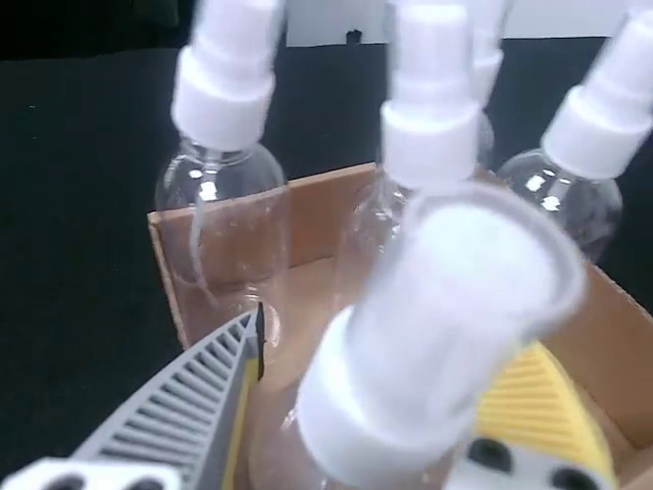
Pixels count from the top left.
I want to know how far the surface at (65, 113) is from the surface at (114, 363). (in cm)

19.7 cm

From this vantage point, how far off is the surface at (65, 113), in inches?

12.4 in

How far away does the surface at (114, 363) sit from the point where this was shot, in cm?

20.3 cm

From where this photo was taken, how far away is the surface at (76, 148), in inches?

11.5 in

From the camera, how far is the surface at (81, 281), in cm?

22.8 cm

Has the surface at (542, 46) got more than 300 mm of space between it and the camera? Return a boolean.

true

